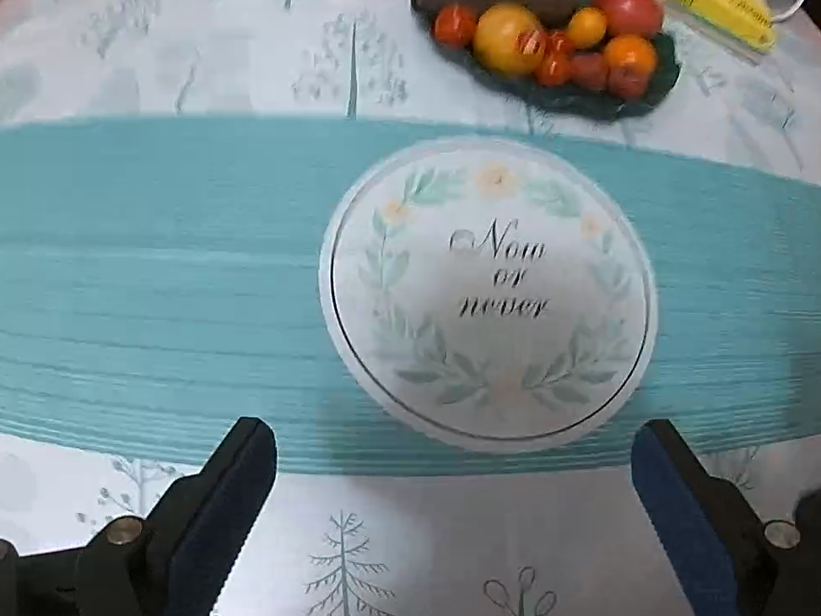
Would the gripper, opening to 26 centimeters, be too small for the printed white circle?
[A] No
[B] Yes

A

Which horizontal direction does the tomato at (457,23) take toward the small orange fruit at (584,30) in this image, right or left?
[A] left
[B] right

B

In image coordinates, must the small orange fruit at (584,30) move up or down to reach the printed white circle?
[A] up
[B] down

B

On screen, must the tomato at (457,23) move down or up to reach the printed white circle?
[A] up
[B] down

B

